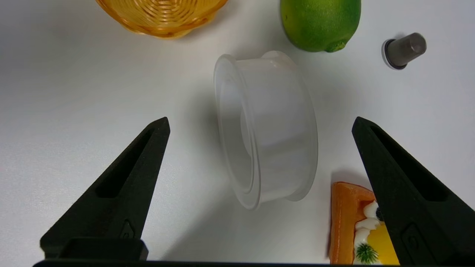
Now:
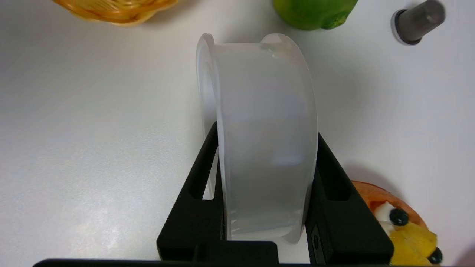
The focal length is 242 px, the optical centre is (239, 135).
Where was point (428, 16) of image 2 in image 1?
[412, 46]
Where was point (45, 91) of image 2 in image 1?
[87, 89]
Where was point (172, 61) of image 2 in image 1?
[196, 70]
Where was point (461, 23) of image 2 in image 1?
[440, 53]
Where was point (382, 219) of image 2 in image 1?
[370, 215]
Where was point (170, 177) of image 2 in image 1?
[188, 171]
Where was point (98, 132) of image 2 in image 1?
[129, 127]
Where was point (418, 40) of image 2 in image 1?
[404, 65]
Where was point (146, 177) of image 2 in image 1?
[167, 170]
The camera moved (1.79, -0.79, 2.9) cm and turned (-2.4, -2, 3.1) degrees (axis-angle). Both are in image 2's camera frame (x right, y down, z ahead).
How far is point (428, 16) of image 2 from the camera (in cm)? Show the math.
Same point in image 1: (412, 46)
Lens distortion: small
Without the rotation = (412, 46) rotated by (2.4, 2, -3.1) degrees = (423, 22)
Disparity in y = 22 - 16 = 6 px, too small to triangulate
Depth ≈ 20.2 cm
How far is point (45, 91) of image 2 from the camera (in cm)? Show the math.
Same point in image 1: (87, 89)
Lens distortion: small
Without the rotation = (87, 89) rotated by (2.4, 2, -3.1) degrees = (95, 87)
Disparity in x = 95 - 45 = 50 px
Pixels from centre = 95 - 239 = -144 px
Depth = (focal length * move right - pixels from centre * move ahead) / disparity = (242 * 1.79 - (-144) * 2.9) / 50 = (433.18 - (-417.6)) / 50 = 850.78 / 50 = 17.0 cm
